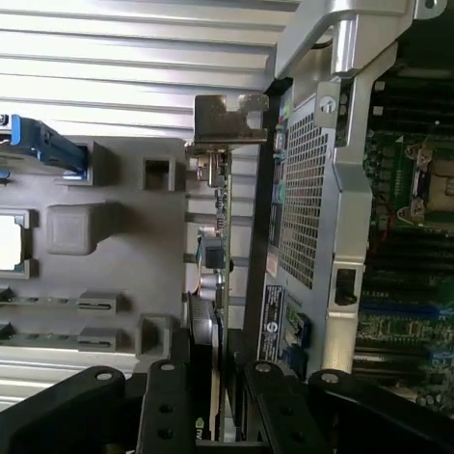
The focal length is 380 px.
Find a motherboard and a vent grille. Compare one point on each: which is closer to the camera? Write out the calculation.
Motherboard: pixel (421, 339), depth: about 35.2 cm
Vent grille: pixel (307, 144), depth: about 25.2 cm
Depths: 25.2 < 35.2
Answer: vent grille
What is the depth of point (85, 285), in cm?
36.7
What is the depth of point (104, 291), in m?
0.367
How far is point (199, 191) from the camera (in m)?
0.365
